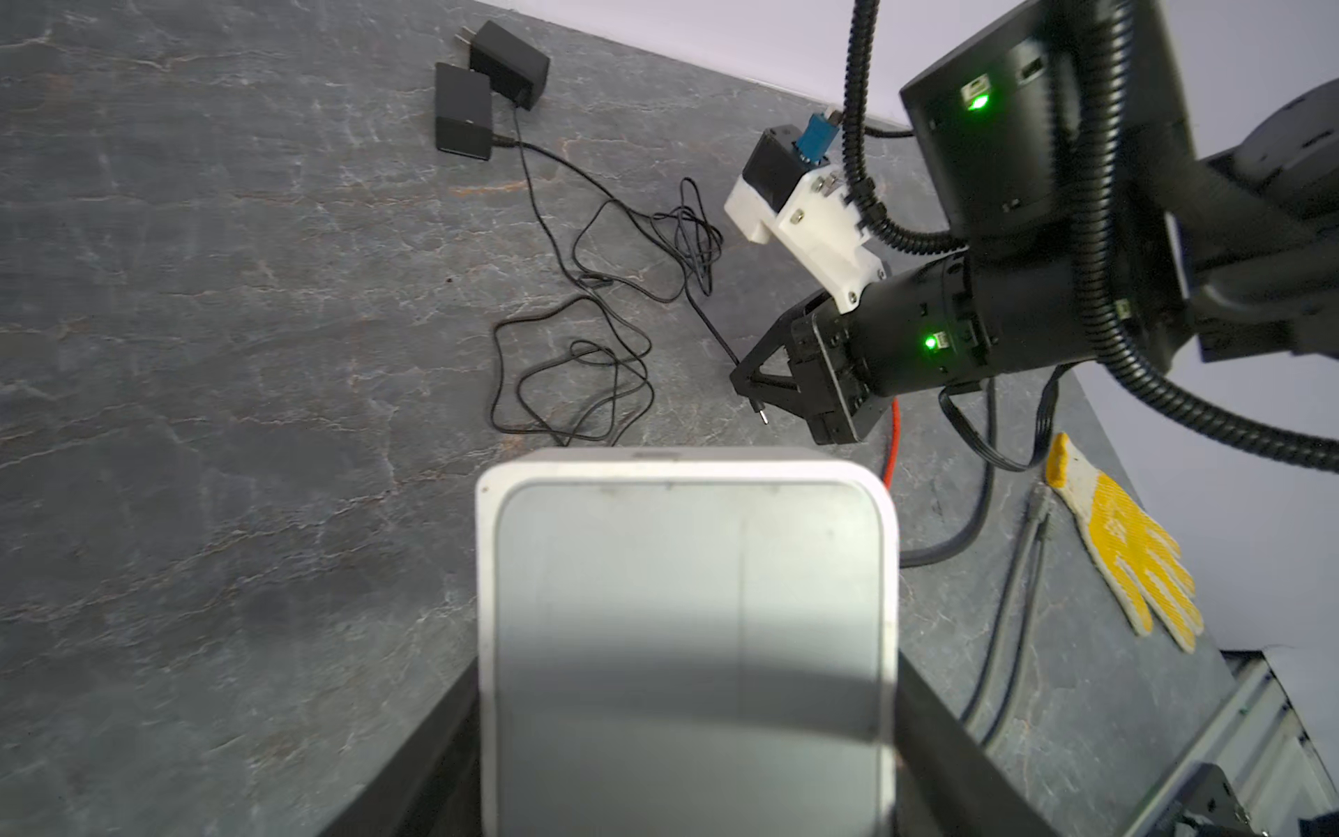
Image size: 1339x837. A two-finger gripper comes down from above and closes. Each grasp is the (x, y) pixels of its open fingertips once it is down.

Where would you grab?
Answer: [[428, 87], [515, 163]]

